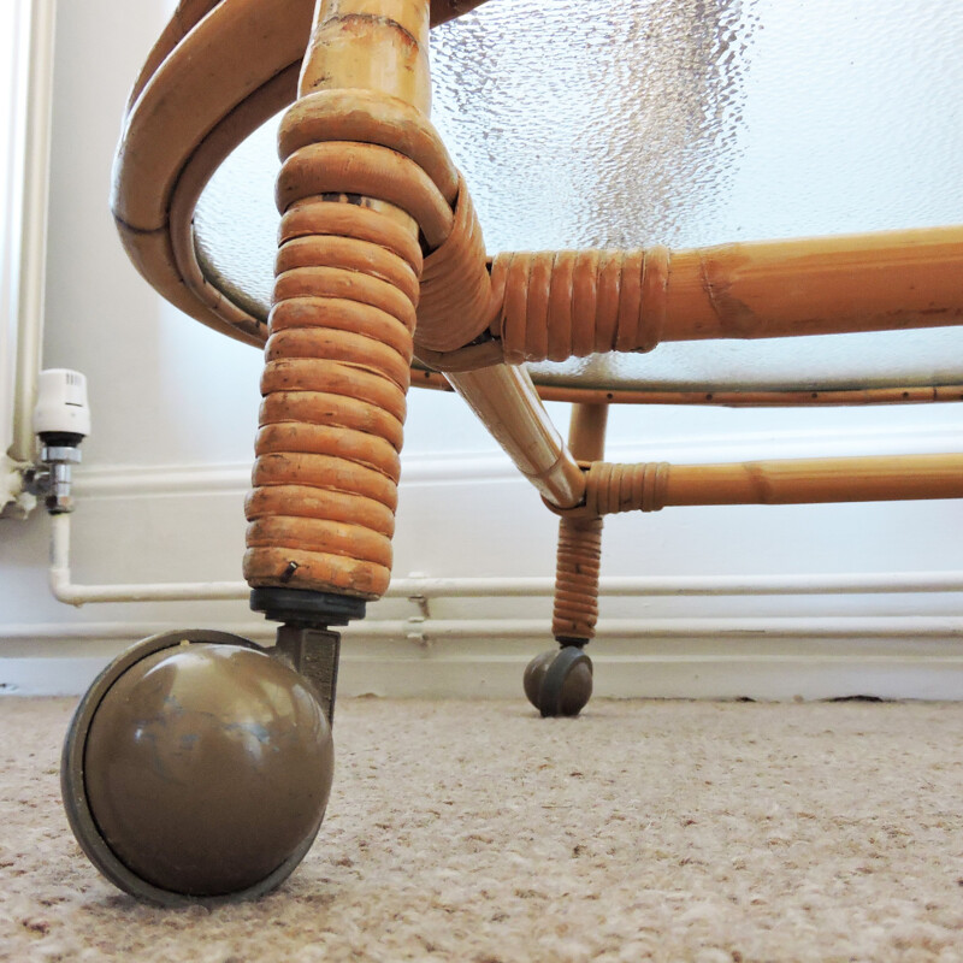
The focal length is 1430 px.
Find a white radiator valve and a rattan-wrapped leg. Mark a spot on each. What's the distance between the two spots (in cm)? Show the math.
White radiator valve: pixel (59, 436), depth ~ 133.2 cm
Rattan-wrapped leg: pixel (573, 590), depth ~ 96.5 cm
Gap in the image plane ~ 46.9 cm
Depth gap = 133.2 - 96.5 = 36.7 cm
Total distance = sqrt(gap in the image plane**2 + depth gap**2) = sqrt(46.9**2 + 36.7**2) = 59.6 cm
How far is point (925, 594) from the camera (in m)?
1.19
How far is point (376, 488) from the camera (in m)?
0.48
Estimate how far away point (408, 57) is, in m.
0.50
